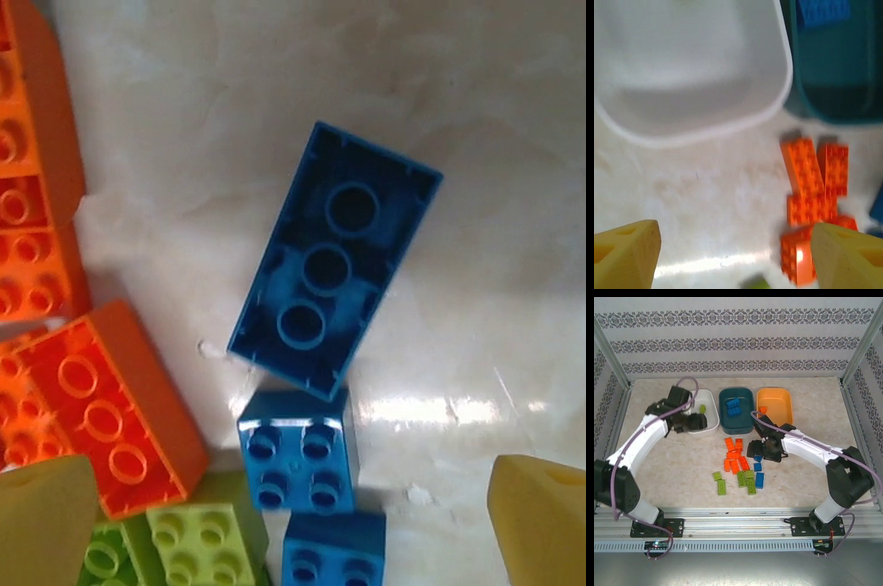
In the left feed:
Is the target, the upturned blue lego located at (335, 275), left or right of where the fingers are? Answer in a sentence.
From the hand's current position, the upturned blue lego located at (335, 275) is to the right.
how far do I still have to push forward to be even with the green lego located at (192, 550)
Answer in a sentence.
The gripper's remaining advance to be level with the green lego located at (192, 550) is 1.4 inches.
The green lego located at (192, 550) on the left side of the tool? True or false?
True.
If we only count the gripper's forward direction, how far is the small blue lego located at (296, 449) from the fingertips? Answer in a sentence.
Along where the gripper points, the separation between its tips and the small blue lego located at (296, 449) is 1.4 inches.
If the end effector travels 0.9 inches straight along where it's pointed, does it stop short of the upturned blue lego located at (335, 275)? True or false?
True.
